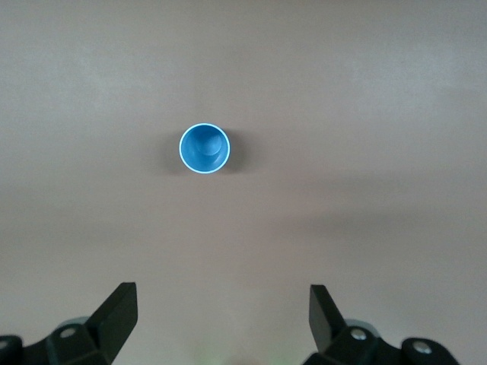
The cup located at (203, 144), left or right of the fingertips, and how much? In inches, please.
2.5 inches left
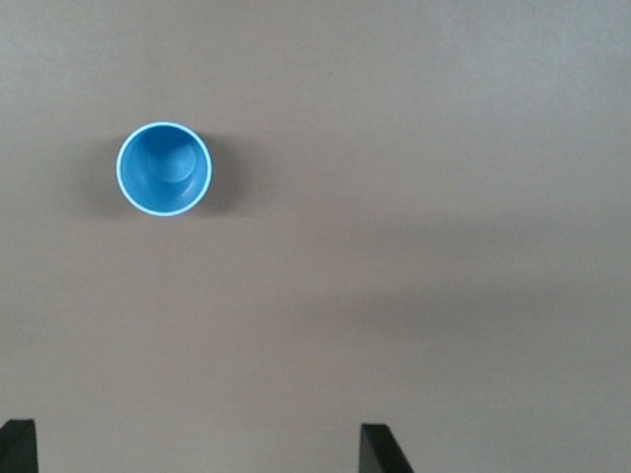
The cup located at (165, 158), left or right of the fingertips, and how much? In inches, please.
2.4 inches left
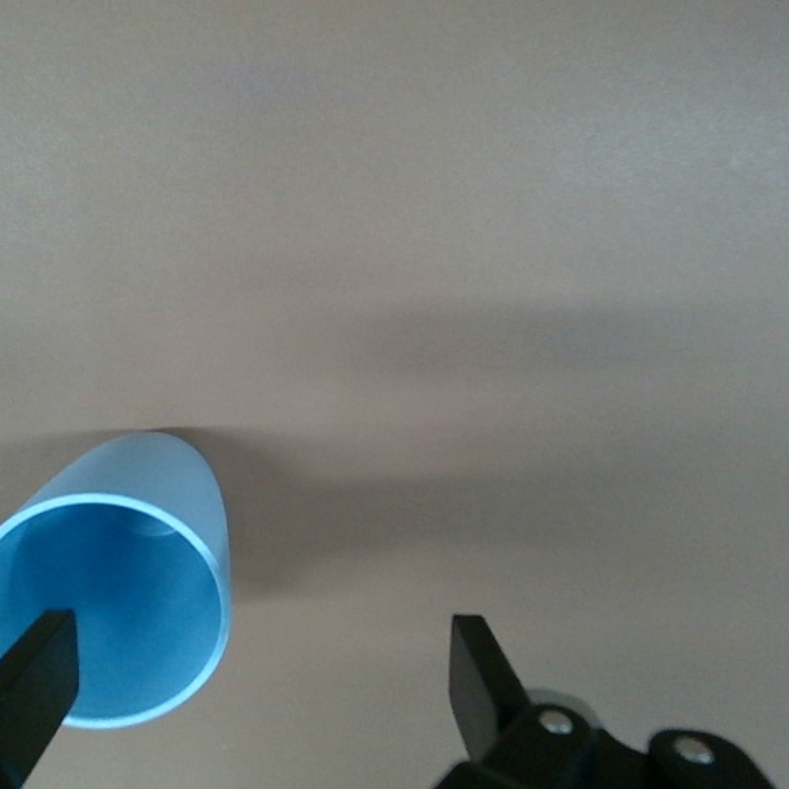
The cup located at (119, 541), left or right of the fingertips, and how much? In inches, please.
2.9 inches left
